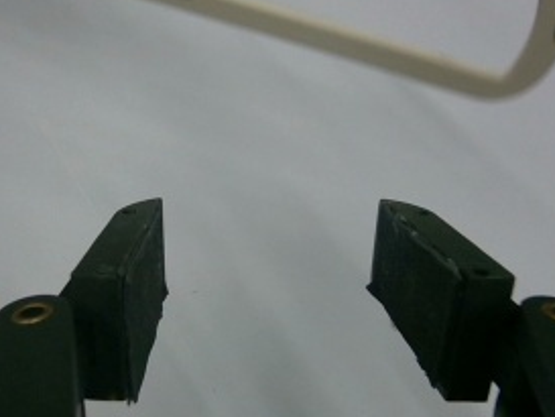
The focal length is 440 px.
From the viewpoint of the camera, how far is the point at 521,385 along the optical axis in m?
0.069

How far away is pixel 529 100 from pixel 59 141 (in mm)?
275

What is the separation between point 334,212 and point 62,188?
13.5cm

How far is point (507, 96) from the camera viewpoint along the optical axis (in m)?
0.283

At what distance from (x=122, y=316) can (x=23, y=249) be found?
151 mm

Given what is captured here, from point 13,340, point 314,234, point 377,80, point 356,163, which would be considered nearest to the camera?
point 13,340

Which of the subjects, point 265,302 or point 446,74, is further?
point 446,74

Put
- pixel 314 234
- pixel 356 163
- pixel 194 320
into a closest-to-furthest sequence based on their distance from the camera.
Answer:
1. pixel 194 320
2. pixel 314 234
3. pixel 356 163

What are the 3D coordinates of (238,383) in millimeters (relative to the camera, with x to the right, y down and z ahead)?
(-16, 72, 181)

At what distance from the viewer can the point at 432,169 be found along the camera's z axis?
0.248 meters

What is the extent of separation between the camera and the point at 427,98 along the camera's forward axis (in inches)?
10.73

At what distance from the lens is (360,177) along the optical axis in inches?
9.37

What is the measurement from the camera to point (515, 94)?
285mm

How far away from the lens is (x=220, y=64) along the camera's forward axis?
26.0 cm

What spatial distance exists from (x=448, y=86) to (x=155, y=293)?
24.9 centimetres

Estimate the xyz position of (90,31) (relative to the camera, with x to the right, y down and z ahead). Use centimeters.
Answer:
(-11.3, -10.7, 25.6)

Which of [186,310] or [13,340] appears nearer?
[13,340]

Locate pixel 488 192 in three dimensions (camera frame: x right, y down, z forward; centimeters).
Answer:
(11.2, -0.9, 24.7)

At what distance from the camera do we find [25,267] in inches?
7.33

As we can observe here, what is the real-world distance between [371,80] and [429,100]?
37 millimetres

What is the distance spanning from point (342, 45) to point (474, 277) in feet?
0.785

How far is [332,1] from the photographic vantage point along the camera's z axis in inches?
11.91

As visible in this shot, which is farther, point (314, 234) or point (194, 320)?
point (314, 234)
